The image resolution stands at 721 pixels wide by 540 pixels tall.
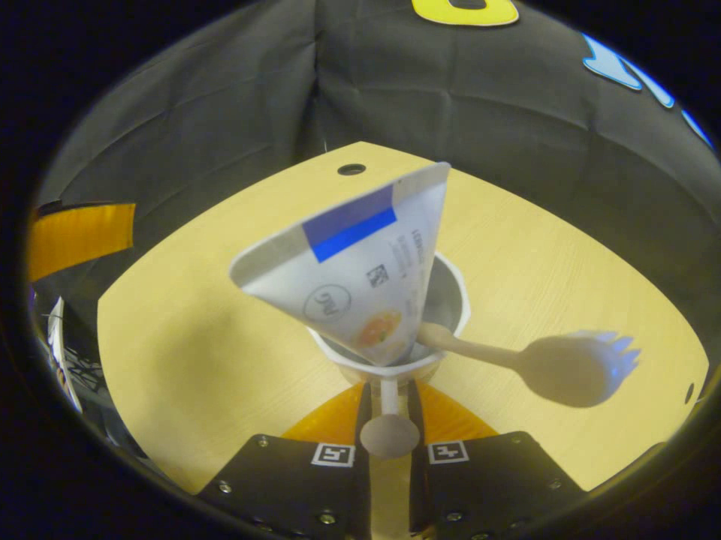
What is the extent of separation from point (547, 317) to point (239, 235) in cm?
39.1

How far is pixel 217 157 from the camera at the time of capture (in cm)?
74.1

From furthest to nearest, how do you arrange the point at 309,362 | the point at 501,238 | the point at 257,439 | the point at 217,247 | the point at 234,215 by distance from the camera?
the point at 234,215 > the point at 217,247 > the point at 501,238 > the point at 309,362 > the point at 257,439

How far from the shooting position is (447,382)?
150mm

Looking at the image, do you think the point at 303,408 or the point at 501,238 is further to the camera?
the point at 501,238

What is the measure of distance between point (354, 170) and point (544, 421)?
18.97 inches

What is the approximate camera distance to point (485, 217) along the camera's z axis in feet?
0.960

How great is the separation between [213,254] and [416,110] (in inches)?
21.34

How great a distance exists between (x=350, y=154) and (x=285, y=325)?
445mm

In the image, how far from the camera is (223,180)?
832 mm

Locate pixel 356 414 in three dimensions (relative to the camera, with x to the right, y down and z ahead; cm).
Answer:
(-0.3, 7.3, 9.4)

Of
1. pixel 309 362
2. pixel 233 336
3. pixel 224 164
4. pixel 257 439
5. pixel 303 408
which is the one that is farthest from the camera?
pixel 224 164

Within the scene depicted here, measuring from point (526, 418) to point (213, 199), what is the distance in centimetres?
116.0

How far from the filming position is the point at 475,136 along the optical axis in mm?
396

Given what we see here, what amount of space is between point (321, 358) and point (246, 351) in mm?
74

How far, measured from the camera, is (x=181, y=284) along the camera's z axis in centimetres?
27.4

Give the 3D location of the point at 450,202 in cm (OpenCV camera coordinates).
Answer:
(12.3, -11.0, 32.0)

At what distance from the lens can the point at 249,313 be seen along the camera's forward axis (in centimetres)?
22.4

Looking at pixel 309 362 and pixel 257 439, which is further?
pixel 309 362

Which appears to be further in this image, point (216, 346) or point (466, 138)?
point (466, 138)

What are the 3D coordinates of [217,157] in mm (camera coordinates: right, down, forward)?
(-554, -506, 740)

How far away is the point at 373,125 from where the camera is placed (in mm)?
608

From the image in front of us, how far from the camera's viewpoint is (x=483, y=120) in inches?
13.98
